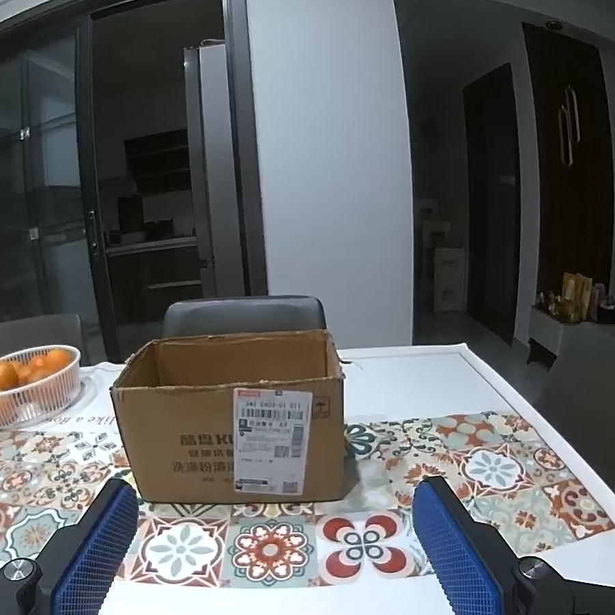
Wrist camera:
Let's figure out how wide the white shipping label at pixel (269, 419) is. Tell me briefly. Looks like 74 mm.
how wide would u say the box at pixel (190, 444) is
Tell me briefly. About 229 mm.
Estimate depth: the white shipping label at pixel (269, 419). Tell me briefly. About 407 mm.
I want to know how far the box at pixel (190, 444) is from the camera. Tell me briefly. Approximately 422 mm.
